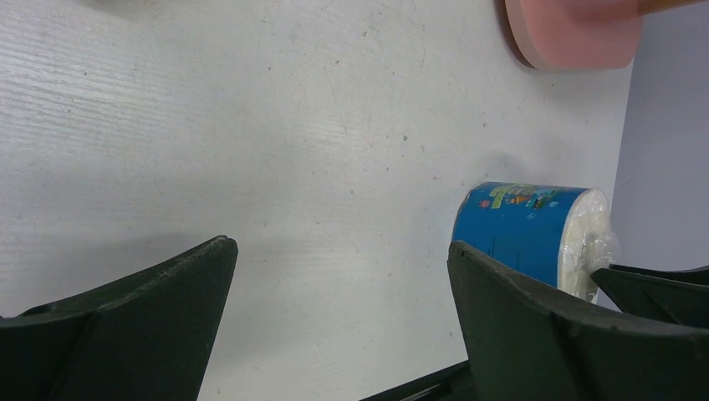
depth from camera for the spot at <594, 108>
[A] 0.291 m
[B] 0.552 m
=> B
quick check: the spot at <25, 176> or the spot at <549, 347> closer to cam?
[A] the spot at <25, 176>
[B] the spot at <549, 347>
=> B
I need to know: is the spot at <519, 161> nearer the camera than the spot at <166, 29> is?
[A] No
[B] Yes
=> A
